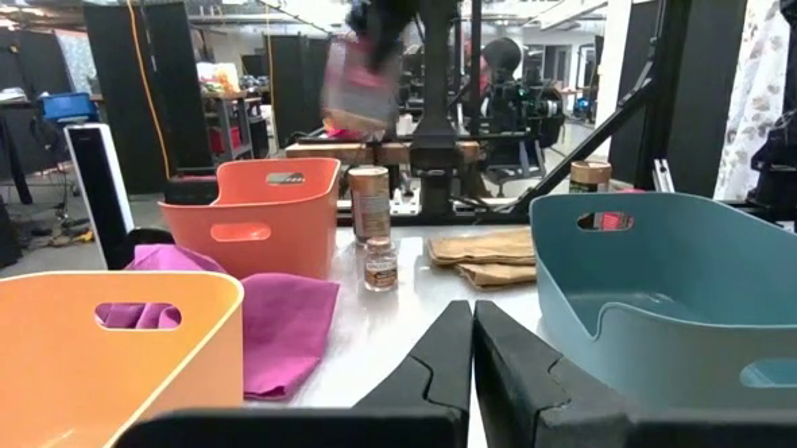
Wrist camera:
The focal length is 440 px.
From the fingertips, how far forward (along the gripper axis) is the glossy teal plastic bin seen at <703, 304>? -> 29.4 cm
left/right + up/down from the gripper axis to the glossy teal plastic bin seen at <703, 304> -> 25.8 cm to the right / 14.7 cm down
